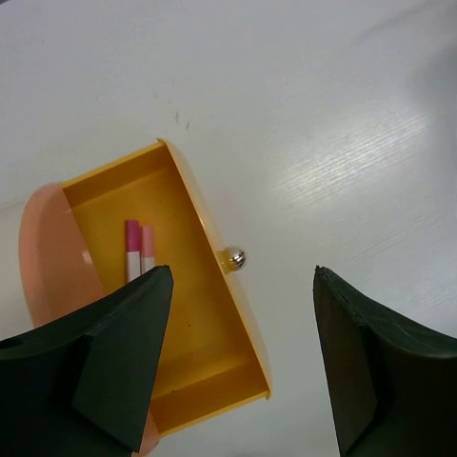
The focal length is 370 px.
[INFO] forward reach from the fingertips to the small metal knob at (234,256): 4 inches
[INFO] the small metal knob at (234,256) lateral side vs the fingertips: Left
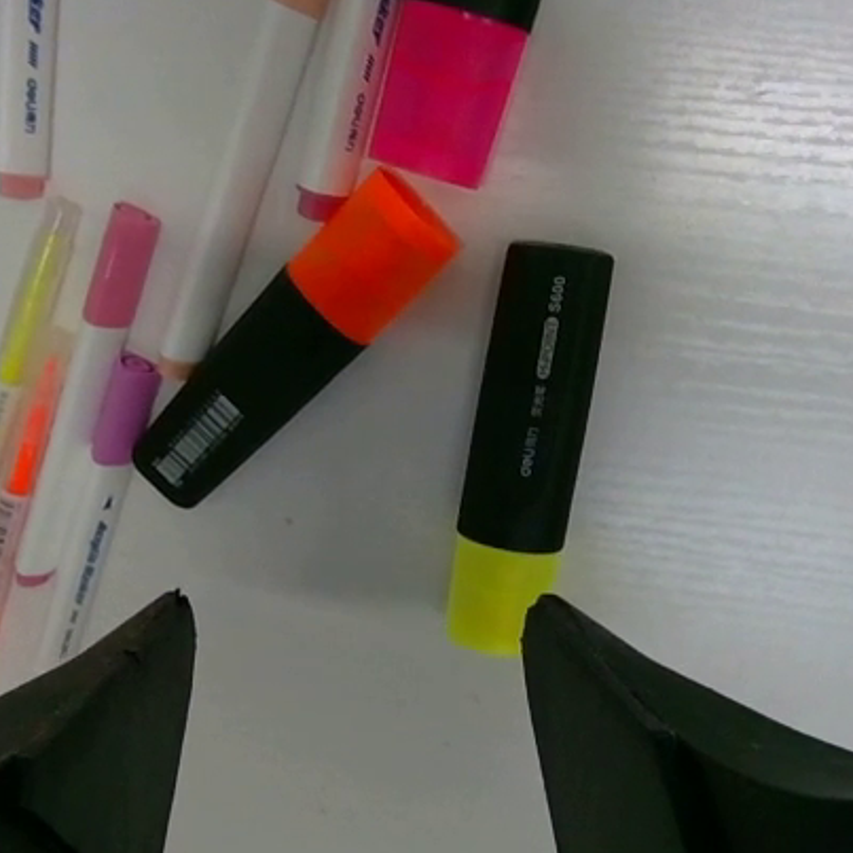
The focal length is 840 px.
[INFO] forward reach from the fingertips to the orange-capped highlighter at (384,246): 3 inches
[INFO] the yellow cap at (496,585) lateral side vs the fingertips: Right
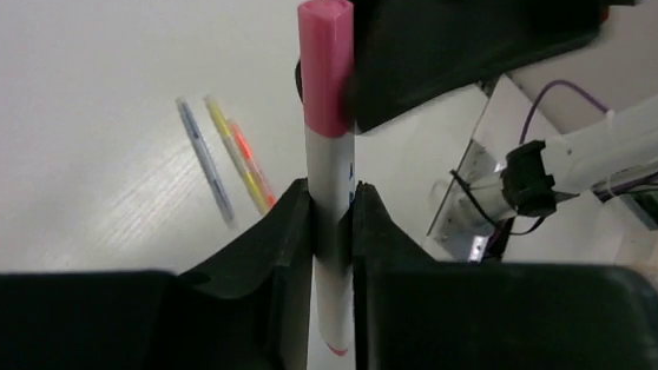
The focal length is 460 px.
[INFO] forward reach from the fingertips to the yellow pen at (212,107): 11 inches
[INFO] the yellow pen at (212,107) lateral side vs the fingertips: Left
